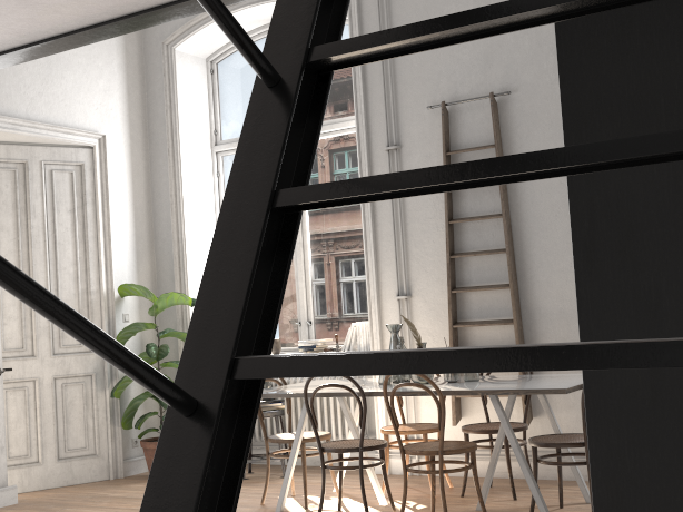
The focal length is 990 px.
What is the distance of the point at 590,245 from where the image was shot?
171cm

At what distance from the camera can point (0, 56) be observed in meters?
4.20

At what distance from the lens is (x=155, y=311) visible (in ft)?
27.1

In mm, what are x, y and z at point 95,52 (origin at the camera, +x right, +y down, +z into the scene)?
(-2131, -1756, 8435)

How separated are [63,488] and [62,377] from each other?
89 centimetres

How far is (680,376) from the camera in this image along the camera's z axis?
163 centimetres

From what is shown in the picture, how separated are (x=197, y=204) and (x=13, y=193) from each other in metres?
1.69

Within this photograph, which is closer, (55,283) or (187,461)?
(187,461)

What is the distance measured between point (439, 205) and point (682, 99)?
5875 mm

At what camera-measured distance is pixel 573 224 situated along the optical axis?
1.72m

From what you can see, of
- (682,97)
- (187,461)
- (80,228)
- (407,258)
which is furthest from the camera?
(80,228)

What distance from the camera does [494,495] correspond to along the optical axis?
6.54 m

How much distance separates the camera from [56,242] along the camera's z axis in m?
8.06

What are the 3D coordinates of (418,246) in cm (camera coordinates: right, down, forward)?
(59, -7, 759)

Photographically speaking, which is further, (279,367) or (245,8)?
(245,8)

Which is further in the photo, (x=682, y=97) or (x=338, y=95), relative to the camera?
(x=338, y=95)

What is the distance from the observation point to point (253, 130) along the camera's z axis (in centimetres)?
137

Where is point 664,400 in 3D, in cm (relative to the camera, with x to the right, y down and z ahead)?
(53, 24, 164)

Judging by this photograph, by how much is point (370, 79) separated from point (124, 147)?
7.71ft

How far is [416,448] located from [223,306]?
467 centimetres

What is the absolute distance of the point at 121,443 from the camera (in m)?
8.22

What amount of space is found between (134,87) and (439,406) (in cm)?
474

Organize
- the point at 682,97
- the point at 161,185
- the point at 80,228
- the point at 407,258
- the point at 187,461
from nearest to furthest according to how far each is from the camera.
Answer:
the point at 187,461 → the point at 682,97 → the point at 407,258 → the point at 80,228 → the point at 161,185
